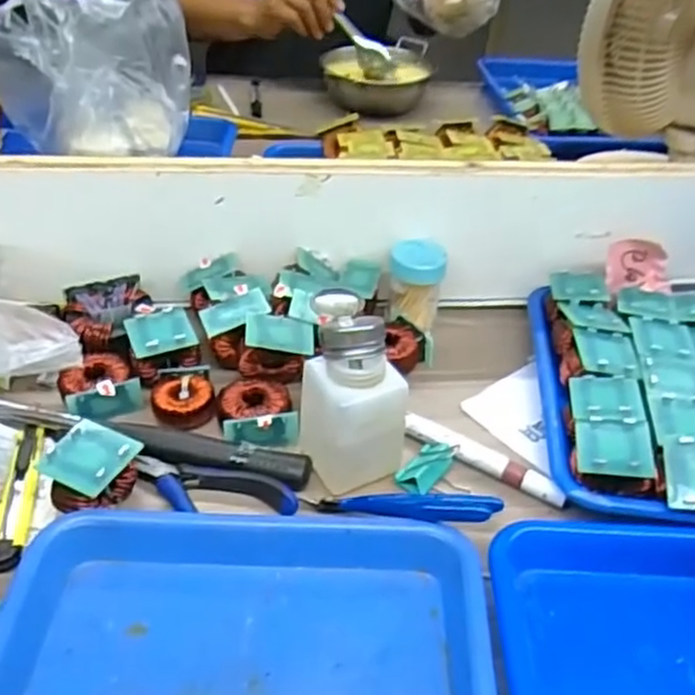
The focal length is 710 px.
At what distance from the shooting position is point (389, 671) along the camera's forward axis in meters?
0.36

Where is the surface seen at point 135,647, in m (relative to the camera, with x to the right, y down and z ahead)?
(-0.112, 0.158, 0.371)

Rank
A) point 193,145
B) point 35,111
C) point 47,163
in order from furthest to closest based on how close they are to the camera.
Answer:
point 193,145 > point 35,111 > point 47,163

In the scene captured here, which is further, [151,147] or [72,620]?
[151,147]

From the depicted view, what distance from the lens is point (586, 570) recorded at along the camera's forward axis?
0.42 meters

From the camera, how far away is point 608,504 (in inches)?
17.06

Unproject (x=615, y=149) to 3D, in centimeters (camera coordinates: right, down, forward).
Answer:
(35.0, -25.9, 92.0)

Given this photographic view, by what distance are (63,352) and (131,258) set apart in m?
0.12

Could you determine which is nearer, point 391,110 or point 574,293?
point 574,293

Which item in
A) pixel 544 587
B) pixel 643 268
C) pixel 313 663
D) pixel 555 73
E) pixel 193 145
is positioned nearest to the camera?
pixel 313 663

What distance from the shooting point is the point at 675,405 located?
0.48 metres

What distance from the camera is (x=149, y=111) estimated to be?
750mm

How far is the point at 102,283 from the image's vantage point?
0.57 metres

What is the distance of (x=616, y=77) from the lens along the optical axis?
712 mm

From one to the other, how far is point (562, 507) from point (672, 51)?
45.8cm

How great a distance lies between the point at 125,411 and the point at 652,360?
1.265 ft

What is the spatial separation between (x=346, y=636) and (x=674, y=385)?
28.9 cm

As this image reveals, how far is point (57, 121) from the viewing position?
0.70m

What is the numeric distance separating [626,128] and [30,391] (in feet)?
2.01

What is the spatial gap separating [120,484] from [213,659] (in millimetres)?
133

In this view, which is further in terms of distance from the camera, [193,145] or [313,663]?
[193,145]

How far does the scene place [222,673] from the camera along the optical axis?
360 millimetres

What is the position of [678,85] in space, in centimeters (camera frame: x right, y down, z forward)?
(32.3, -25.5, 68.6)
